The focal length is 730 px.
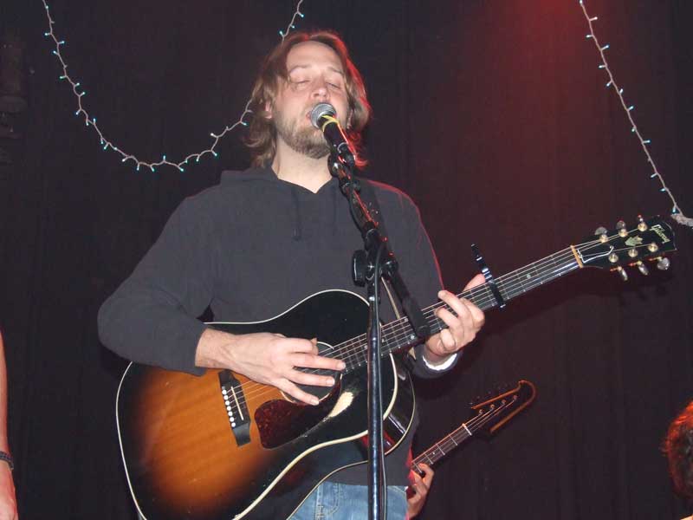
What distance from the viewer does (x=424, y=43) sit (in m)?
4.55

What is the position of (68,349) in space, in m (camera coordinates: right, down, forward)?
(-1.57, 0.51, 4.10)

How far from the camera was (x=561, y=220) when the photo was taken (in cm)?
433

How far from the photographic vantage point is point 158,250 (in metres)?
2.47

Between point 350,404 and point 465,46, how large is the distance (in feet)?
9.94

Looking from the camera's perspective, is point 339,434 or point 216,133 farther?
point 216,133

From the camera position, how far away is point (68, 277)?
4.16 meters

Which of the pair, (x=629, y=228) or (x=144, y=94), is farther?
(x=144, y=94)

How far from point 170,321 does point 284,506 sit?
0.66 meters

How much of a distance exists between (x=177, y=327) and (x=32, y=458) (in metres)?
2.25

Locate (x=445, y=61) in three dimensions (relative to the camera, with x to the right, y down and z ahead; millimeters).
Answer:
(618, -1238, 4516)

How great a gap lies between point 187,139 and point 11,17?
122 cm

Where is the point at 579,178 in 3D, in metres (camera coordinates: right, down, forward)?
(1.40, -0.49, 4.36)

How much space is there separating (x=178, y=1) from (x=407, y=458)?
11.2 ft

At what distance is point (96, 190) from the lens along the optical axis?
4258mm

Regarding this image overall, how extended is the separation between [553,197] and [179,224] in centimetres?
259

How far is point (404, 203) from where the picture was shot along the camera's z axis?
8.62 feet

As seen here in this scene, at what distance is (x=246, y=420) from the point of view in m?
2.24

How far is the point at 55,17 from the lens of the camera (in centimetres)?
434

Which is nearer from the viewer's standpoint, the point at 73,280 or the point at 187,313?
the point at 187,313

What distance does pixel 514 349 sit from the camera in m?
4.28
